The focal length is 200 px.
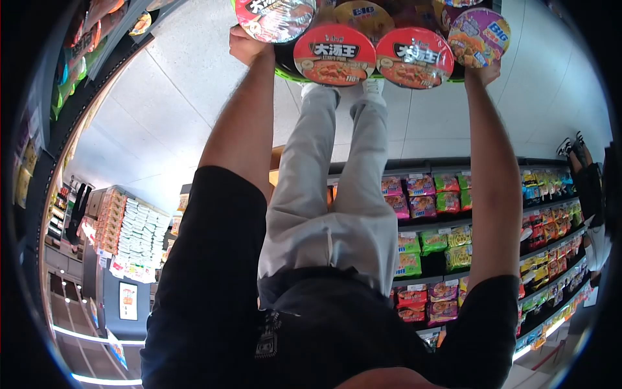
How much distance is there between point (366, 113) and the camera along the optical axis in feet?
2.459

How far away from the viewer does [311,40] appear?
0.870 feet

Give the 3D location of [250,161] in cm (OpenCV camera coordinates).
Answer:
(-7.3, -3.3, 21.3)

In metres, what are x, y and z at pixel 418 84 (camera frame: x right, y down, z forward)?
(0.201, -0.209, 0.309)

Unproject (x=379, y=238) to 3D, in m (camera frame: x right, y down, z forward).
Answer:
(0.167, 0.124, 0.491)

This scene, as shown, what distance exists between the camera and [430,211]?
124.3 centimetres

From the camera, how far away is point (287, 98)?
3.122ft

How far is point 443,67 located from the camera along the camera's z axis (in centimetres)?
24.8

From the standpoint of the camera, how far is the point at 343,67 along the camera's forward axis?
31.4 cm

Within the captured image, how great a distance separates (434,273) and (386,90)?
1195 mm

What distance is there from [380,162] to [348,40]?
42.1cm

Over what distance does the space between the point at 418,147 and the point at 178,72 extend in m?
1.590

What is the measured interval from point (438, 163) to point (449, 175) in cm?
13.0

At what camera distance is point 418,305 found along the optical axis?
1.043 metres

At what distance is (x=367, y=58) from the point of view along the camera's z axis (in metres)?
0.287

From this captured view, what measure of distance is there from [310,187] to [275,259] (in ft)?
0.711

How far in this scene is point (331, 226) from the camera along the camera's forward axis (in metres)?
0.497
